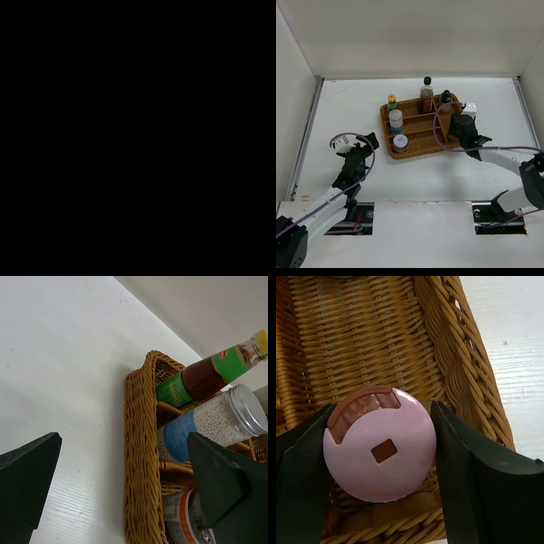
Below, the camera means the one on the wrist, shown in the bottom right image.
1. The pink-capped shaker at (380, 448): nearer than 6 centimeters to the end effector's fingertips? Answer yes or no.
yes
